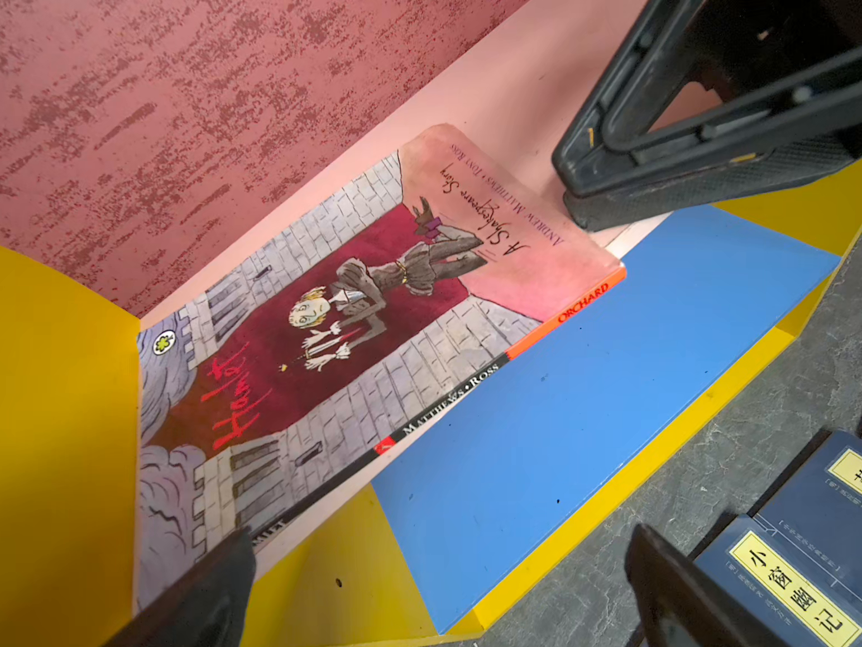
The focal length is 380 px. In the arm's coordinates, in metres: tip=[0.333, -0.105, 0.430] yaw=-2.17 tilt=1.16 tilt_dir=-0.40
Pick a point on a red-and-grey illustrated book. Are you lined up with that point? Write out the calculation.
Red-and-grey illustrated book: pixel (344, 324)
Spot straight below the gripper: (597, 616)
Error right in the picture ≈ -0.046 m
Error up in the picture ≈ 0.086 m
Picture right, in the arm's axes = (cos(yaw), sin(yaw)) = (cos(-2.17), sin(-2.17)) = (-0.564, -0.826)
Picture up, in the arm's axes = (-sin(yaw), cos(yaw)) = (0.826, -0.564)
Move = error right × picture right + error up × picture up = -0.046 × (-0.564, -0.826) + 0.086 × (0.826, -0.564) = (0.097, -0.011) m
Target = tip + move = (0.333, -0.105) + (0.097, -0.011) = (0.430, -0.116) m
Distance to move = √(0.097² + (-0.011)²) = 0.098 m
Lined up (within 0.02 m)? 0.098 ≥ 0.02, so no
